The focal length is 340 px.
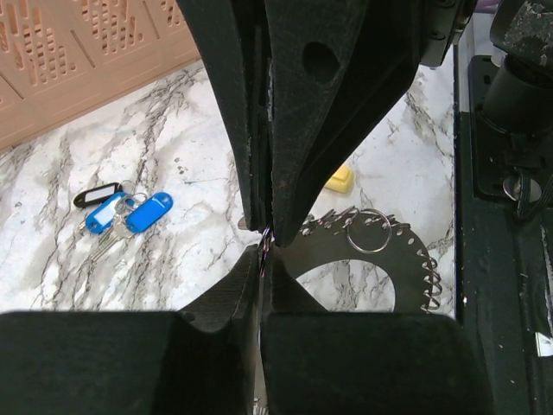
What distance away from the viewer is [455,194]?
0.993 feet

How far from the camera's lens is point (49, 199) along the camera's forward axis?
0.342 m

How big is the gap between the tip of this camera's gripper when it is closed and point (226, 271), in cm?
14.3

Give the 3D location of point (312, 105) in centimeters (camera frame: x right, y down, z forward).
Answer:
(0.7, -2.4, 7.6)

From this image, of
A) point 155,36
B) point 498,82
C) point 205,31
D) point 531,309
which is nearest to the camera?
point 205,31

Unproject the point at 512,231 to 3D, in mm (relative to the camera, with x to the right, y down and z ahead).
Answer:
(194, 16, 279)

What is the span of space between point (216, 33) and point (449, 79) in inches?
15.18

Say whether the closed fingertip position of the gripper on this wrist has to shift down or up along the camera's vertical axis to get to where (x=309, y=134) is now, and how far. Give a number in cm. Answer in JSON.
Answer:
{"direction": "up", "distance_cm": 3.8}

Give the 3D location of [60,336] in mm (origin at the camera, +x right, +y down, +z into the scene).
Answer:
(-21, 12, 32)

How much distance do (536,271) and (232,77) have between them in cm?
28.5

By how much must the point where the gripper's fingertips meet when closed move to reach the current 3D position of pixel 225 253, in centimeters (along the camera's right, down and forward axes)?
(-4.0, 1.7, 14.3)

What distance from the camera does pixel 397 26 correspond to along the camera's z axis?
0.087 meters

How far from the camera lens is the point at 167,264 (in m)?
0.291

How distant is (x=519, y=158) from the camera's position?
304 millimetres

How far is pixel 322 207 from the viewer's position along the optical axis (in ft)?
1.009

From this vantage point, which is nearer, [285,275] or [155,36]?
[285,275]

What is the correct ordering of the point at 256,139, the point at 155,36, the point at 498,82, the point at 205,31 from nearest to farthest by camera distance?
1. the point at 205,31
2. the point at 256,139
3. the point at 498,82
4. the point at 155,36

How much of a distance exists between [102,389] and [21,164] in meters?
0.443

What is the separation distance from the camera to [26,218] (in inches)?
13.06

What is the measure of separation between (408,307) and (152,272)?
0.686 ft

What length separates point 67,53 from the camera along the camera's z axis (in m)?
0.352

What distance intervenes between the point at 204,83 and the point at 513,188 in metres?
0.351

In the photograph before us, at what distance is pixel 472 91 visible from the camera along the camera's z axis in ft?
1.189

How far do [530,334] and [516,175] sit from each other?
13.7 cm

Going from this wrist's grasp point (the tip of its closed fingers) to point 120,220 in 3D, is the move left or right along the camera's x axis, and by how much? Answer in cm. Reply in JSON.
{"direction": "left", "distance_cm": 14.1}

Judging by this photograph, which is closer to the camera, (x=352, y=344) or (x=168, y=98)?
(x=352, y=344)

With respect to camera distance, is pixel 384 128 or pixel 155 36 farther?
pixel 155 36
